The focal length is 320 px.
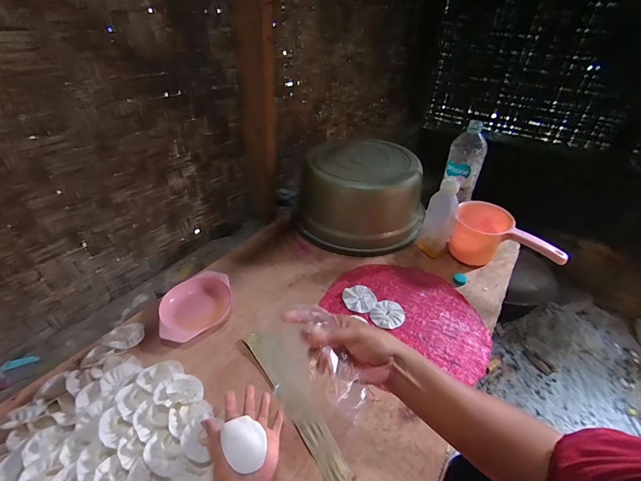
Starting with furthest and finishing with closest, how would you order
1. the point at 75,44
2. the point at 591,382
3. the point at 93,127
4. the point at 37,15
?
the point at 591,382
the point at 93,127
the point at 75,44
the point at 37,15

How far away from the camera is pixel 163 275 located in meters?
0.92

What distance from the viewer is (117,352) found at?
610mm

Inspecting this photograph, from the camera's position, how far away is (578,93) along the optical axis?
149.6cm

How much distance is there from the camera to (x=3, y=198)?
597mm

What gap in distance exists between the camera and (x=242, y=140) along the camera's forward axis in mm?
962

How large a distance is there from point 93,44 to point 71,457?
69.3cm

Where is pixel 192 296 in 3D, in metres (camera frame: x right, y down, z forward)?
(-0.286, 0.124, 0.714)

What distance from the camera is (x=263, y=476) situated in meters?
0.39

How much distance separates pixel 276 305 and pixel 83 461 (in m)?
0.41

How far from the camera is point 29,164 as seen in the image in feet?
1.98

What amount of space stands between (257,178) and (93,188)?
0.44 metres

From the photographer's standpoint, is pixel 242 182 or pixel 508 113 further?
pixel 508 113

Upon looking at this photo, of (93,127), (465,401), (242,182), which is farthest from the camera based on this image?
(242,182)

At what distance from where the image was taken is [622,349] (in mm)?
1710

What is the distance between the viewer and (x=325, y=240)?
0.89 metres

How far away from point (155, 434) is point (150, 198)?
0.56m

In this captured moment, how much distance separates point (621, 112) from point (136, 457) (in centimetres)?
206.0

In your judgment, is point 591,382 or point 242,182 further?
point 591,382

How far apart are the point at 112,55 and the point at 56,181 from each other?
0.28m

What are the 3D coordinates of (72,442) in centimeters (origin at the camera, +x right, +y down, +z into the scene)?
(-37.0, 30.2, 47.8)

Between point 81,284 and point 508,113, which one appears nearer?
point 81,284

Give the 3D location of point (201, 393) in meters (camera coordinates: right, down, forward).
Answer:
(-0.210, 0.269, 0.562)
